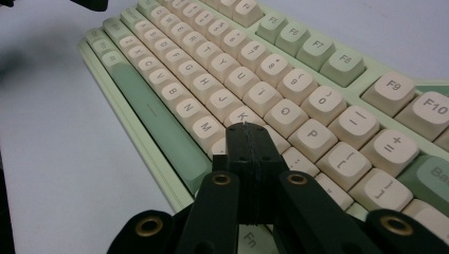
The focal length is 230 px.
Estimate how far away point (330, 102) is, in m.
0.119
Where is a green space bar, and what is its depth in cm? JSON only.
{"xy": [187, 158], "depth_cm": 12.3}
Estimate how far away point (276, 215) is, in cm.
7.4
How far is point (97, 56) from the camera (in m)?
0.193
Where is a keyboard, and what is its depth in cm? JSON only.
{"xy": [203, 66], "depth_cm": 16.2}
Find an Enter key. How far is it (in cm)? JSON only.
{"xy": [425, 177], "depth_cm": 9.3}
